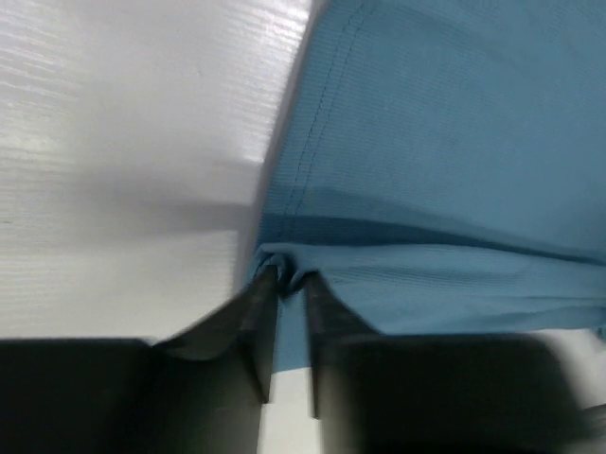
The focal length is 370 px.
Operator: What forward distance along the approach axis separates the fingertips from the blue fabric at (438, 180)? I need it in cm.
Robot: 5.9 centimetres
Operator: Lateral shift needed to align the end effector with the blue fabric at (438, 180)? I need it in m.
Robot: right 0.075 metres
